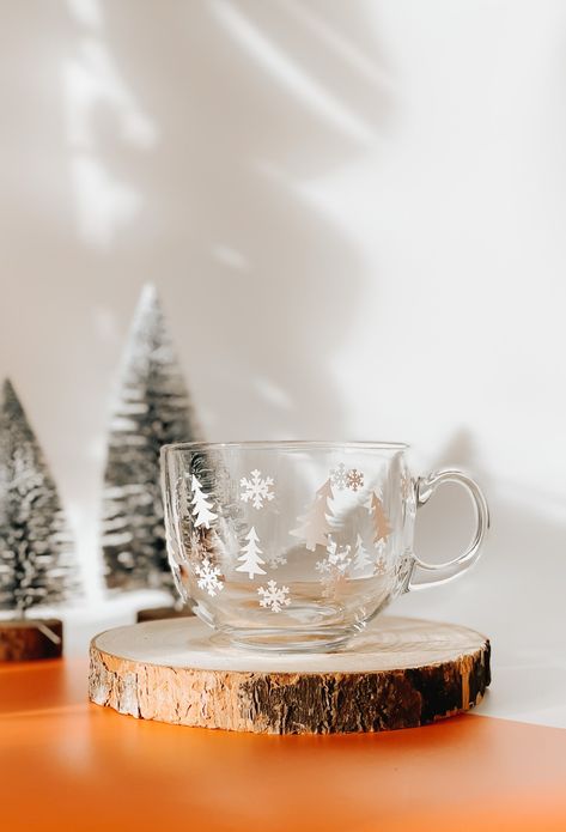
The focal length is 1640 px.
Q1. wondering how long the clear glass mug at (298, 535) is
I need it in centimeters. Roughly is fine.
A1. 14 cm.

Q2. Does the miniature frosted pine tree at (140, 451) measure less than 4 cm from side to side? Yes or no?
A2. No.

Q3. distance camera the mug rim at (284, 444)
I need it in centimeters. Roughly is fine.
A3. 73 cm.

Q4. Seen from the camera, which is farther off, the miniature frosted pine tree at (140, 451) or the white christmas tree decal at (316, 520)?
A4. The miniature frosted pine tree.

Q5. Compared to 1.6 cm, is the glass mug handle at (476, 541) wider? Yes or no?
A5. Yes.

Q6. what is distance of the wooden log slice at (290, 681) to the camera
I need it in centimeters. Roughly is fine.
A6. 68 cm.

